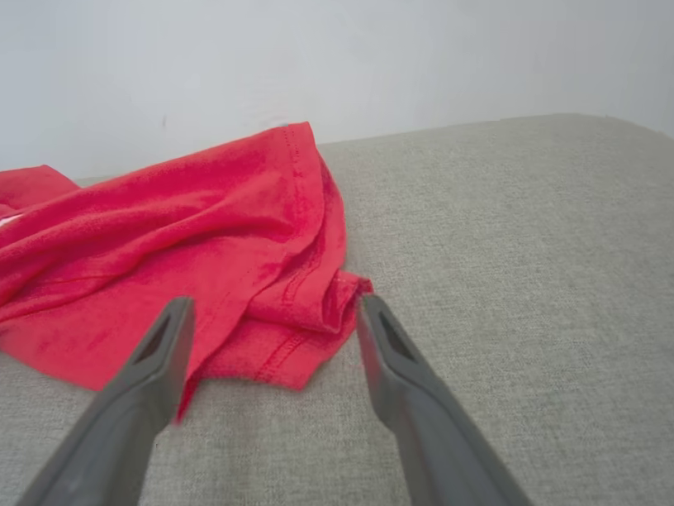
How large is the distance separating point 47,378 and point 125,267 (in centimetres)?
6.3

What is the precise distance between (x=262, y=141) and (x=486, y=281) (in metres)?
0.16

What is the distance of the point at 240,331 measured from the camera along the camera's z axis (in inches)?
6.60

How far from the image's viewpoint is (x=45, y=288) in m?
0.18

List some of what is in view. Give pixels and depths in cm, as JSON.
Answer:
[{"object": "folded red hem", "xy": [288, 331], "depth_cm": 16.9}]

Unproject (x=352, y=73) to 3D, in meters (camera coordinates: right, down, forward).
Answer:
(0.016, -0.208, 0.497)

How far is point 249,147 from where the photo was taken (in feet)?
0.84

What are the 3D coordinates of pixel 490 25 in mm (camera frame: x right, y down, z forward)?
(166, -248, 488)

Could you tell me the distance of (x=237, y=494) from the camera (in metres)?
0.13

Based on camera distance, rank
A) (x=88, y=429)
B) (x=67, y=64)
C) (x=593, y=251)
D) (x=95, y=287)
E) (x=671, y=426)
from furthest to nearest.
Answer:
1. (x=67, y=64)
2. (x=593, y=251)
3. (x=95, y=287)
4. (x=671, y=426)
5. (x=88, y=429)

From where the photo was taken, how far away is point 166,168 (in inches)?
9.16

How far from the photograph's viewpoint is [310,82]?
498mm

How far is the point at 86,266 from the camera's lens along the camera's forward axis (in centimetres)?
18.8

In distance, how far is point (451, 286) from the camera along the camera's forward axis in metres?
0.21

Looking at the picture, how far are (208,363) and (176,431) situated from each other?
0.03 meters

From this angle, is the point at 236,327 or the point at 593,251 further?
the point at 593,251

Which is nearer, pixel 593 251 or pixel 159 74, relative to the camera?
pixel 593 251

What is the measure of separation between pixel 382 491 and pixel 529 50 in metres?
0.53
